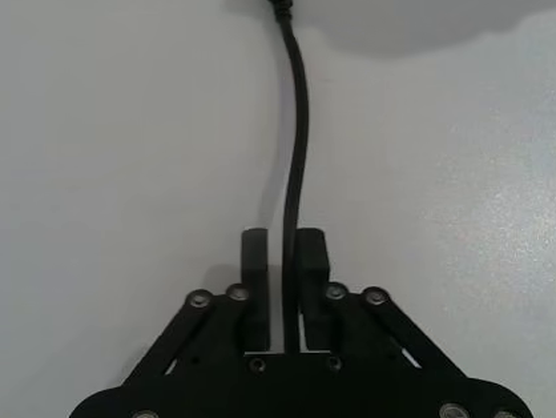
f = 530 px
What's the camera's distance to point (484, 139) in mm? 194 millimeters
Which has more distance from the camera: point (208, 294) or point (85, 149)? point (85, 149)
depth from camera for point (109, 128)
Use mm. 196 millimeters
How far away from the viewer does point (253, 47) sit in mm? 207 millimeters
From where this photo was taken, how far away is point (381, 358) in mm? 135 millimeters
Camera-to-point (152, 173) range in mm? 190 millimeters
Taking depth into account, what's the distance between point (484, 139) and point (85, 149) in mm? 148 millimeters
